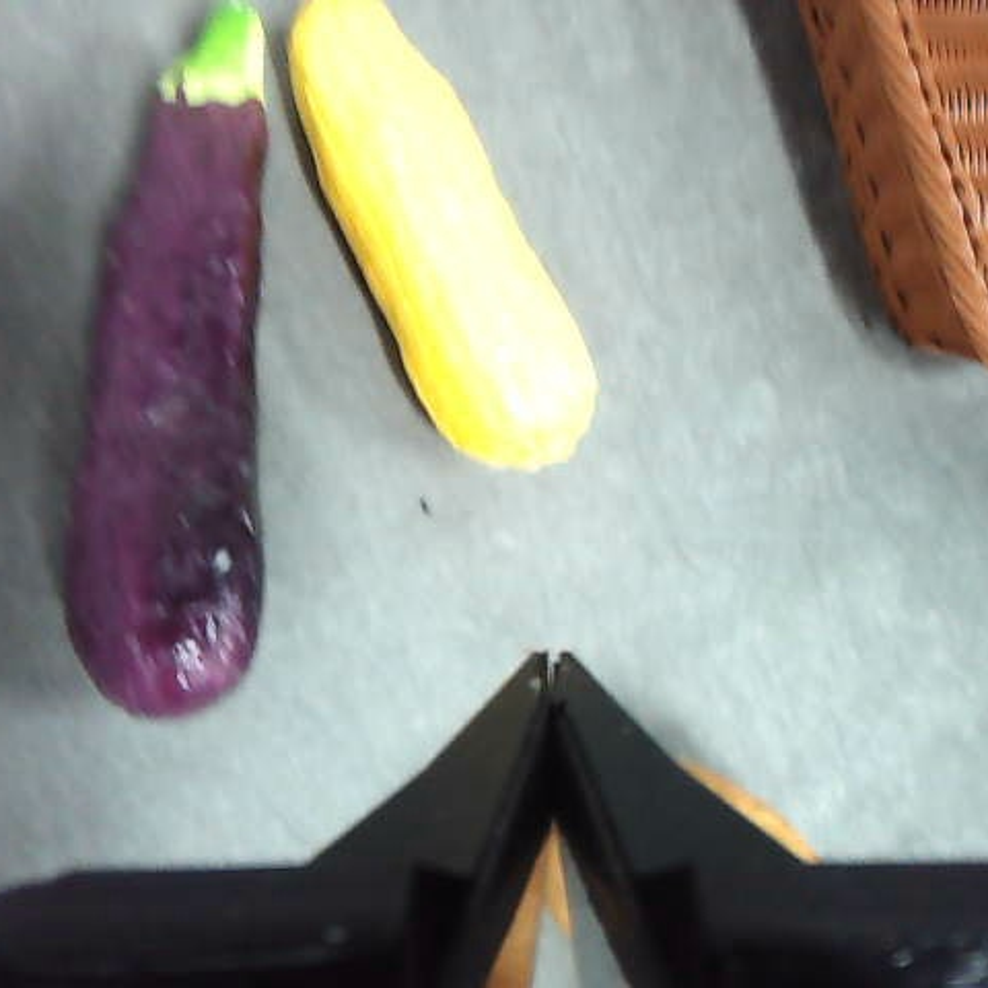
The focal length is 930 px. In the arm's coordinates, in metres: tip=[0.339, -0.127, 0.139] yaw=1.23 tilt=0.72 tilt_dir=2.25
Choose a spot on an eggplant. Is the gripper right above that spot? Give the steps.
Eggplant: pixel (169, 412)
Where the gripper would land: (350, 702)
Gap right in the picture ≈ -0.051 m
Gap up in the picture ≈ 0.062 m
Picture right, in the arm's axes = (cos(yaw), sin(yaw)) = (cos(1.23), sin(1.23)) = (0.334, 0.942)
Picture up, in the arm's axes = (-sin(yaw), cos(yaw)) = (-0.942, 0.334)
Move = gap right × picture right + gap up × picture up = -0.051 × (0.334, 0.942) + 0.062 × (-0.942, 0.334) = (-0.075, -0.027) m
Target = tip + move = (0.339, -0.127) + (-0.075, -0.027) = (0.264, -0.154) m
Length of the move = √((-0.075)² + (-0.027)²) = 0.080 m
Lined up (within 0.02 m)? 0.080 ≥ 0.02, so no
